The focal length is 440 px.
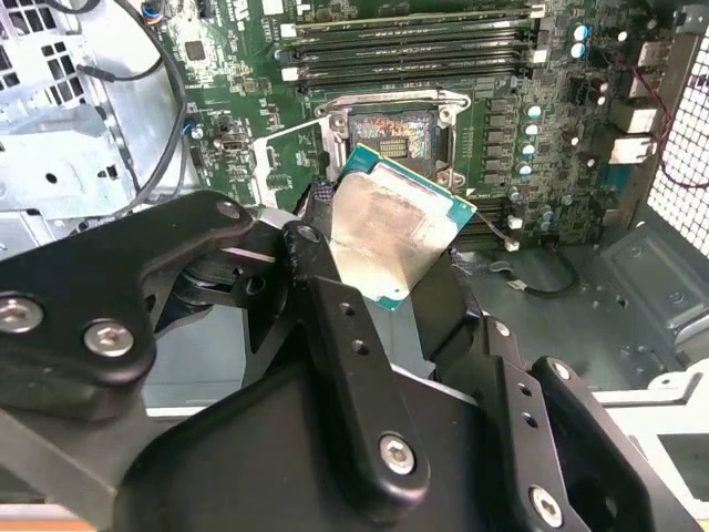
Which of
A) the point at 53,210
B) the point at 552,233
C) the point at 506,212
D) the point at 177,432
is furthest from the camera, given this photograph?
the point at 552,233

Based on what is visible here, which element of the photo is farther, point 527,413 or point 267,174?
point 267,174

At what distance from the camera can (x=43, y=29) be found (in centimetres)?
25.9

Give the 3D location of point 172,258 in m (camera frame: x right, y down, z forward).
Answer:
(-0.034, -0.001, 0.082)

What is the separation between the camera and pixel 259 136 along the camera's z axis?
0.304m

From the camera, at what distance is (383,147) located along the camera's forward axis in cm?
30.4

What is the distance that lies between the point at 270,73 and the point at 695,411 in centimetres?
31.4

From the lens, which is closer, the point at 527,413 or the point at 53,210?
the point at 527,413

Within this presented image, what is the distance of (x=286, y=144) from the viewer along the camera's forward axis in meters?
0.307

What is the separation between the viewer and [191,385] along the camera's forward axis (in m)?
0.258

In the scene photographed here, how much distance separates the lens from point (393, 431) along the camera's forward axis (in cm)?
6.5

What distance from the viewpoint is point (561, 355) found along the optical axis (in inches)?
10.41

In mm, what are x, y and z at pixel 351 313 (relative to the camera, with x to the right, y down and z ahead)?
(0, 10, 89)

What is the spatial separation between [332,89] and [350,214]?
0.565 ft

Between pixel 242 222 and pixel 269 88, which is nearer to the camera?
pixel 242 222

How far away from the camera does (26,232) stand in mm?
256

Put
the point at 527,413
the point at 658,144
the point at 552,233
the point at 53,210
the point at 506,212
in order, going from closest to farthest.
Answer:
the point at 527,413 → the point at 53,210 → the point at 658,144 → the point at 506,212 → the point at 552,233

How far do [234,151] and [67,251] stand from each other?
255 mm

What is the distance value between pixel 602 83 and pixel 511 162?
0.071 meters

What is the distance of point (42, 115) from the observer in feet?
0.786

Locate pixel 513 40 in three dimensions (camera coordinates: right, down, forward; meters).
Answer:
(0.097, -0.134, 0.262)

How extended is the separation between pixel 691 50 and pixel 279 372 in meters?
0.287

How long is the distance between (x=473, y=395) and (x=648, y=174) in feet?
0.856
